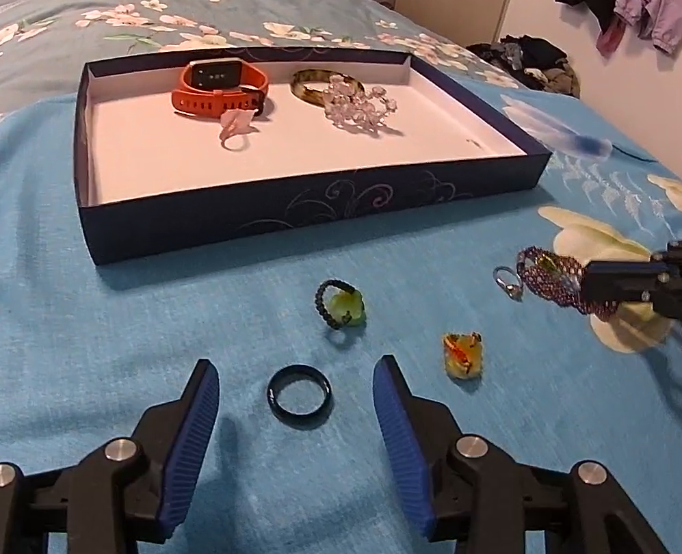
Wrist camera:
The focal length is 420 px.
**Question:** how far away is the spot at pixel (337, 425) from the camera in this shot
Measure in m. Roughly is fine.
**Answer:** 0.14

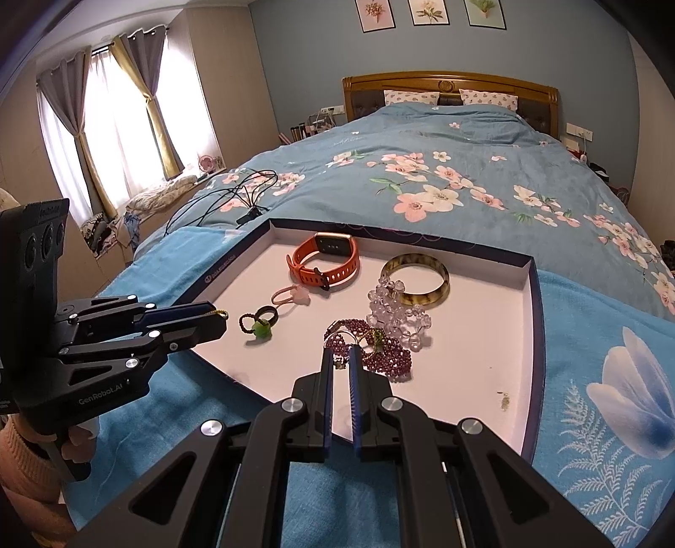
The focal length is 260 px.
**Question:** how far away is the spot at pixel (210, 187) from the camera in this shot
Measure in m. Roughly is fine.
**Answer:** 0.93

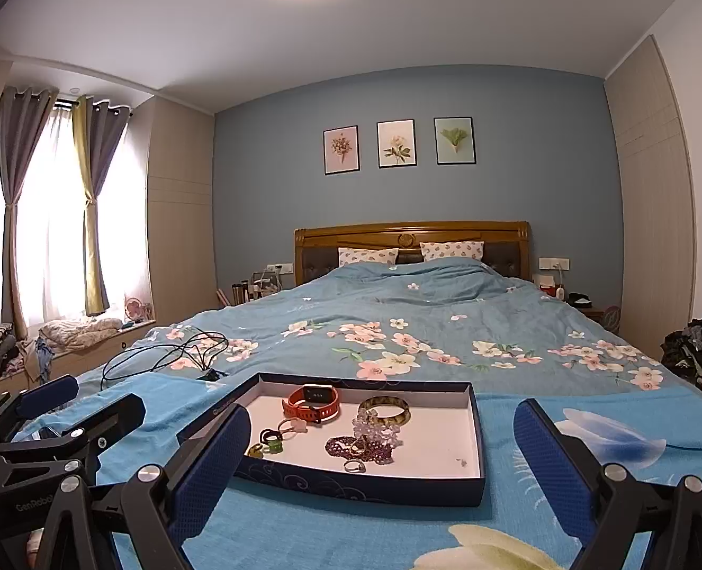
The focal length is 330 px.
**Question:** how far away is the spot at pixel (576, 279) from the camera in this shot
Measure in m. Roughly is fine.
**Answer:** 2.05

